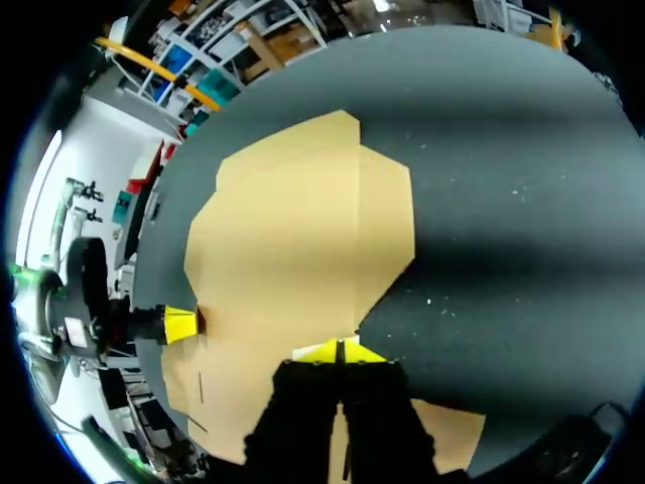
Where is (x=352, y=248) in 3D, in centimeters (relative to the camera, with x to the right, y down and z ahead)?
(1.0, -0.7, 13.6)

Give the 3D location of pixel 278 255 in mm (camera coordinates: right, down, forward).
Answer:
(-46, -3, 162)

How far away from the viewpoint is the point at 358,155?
149mm

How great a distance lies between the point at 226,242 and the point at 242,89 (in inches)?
114.09

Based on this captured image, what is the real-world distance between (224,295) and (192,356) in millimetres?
112

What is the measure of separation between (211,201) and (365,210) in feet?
0.686

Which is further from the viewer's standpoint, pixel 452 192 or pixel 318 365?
pixel 452 192

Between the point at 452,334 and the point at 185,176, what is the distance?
18.82 inches

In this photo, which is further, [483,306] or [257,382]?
[257,382]

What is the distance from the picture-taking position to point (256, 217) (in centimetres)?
18.3

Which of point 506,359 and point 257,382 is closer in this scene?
point 506,359

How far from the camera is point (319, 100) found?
189 mm

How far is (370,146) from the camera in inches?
5.83

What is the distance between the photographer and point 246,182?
20.3 centimetres

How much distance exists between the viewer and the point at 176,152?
1.459 ft

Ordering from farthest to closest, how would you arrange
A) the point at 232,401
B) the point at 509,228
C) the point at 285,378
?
1. the point at 232,401
2. the point at 509,228
3. the point at 285,378

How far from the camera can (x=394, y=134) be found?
0.464ft

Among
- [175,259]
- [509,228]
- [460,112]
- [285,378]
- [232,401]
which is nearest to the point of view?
[285,378]

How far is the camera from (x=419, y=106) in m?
0.136

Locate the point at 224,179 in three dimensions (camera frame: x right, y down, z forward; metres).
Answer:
(-0.143, -0.100, 0.227)

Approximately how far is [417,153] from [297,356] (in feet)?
0.555

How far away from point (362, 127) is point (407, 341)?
168 millimetres

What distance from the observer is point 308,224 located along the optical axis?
0.155m
